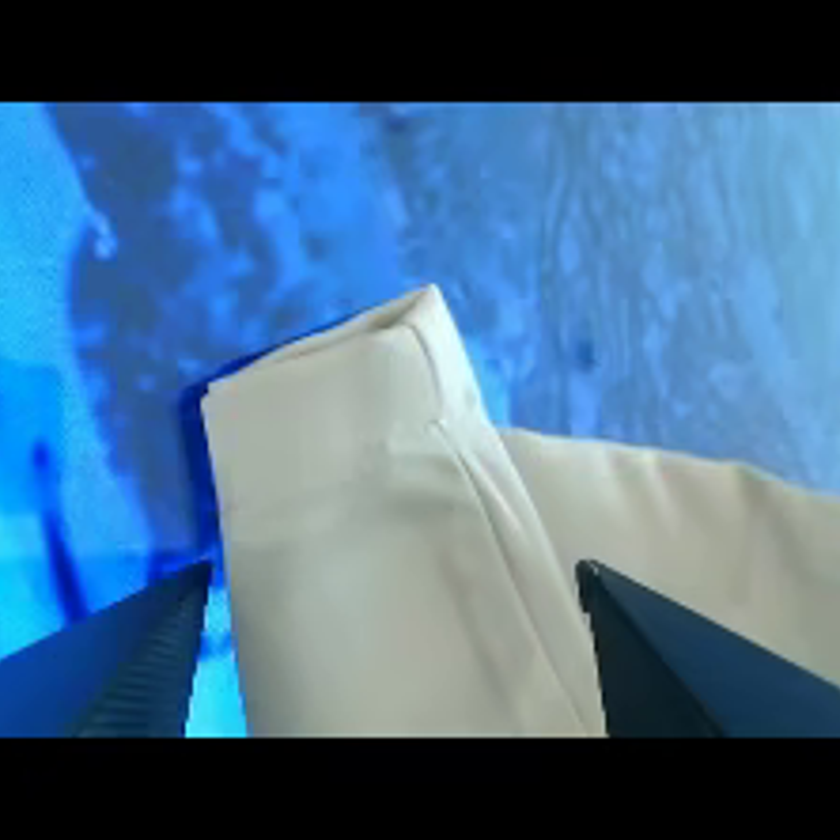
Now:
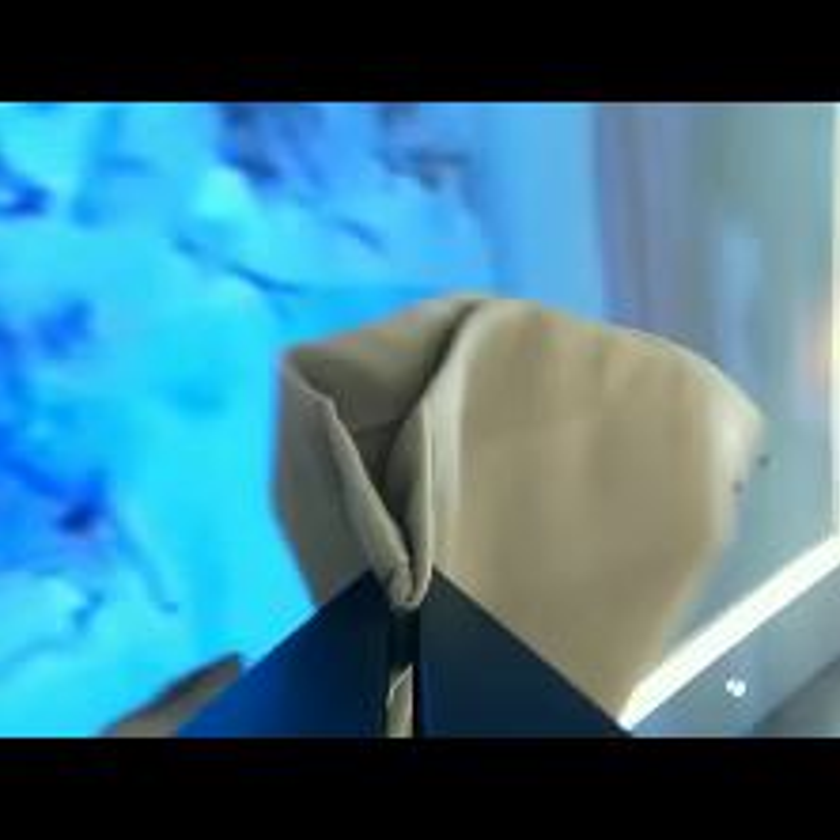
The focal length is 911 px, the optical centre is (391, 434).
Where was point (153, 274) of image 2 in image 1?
out of view
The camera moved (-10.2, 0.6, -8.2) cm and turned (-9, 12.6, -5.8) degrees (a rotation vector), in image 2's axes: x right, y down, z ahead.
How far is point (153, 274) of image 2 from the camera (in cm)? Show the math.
Match in image 1: out of view, so can't triangulate
Estimated depth ≈ 21.7 cm
